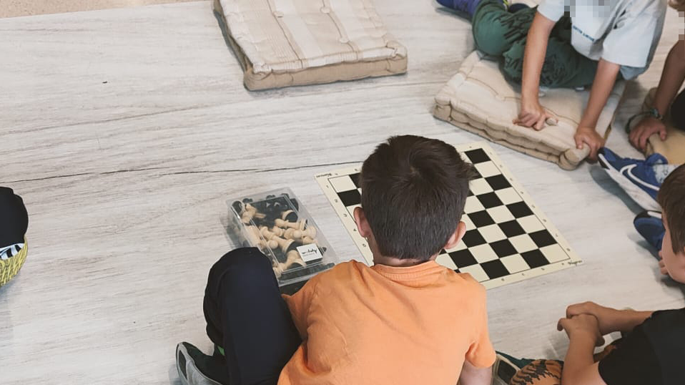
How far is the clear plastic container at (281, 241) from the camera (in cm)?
218.8
